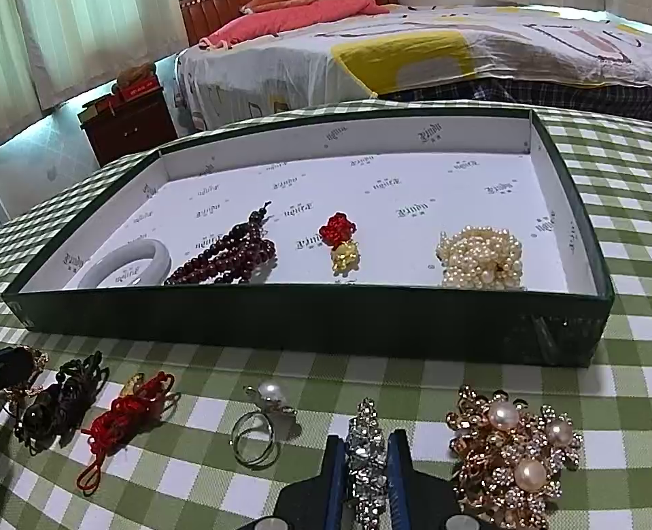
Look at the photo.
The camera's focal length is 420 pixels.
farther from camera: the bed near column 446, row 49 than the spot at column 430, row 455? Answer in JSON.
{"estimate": true}
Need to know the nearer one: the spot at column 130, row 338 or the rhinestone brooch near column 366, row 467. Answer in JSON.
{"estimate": "rhinestone brooch near column 366, row 467"}
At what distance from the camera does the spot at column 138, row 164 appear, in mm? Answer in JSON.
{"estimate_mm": 353}
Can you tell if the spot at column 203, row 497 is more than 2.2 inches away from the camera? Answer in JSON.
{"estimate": true}
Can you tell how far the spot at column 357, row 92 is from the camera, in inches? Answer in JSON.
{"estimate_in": 20.7}
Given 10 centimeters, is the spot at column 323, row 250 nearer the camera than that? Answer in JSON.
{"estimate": false}
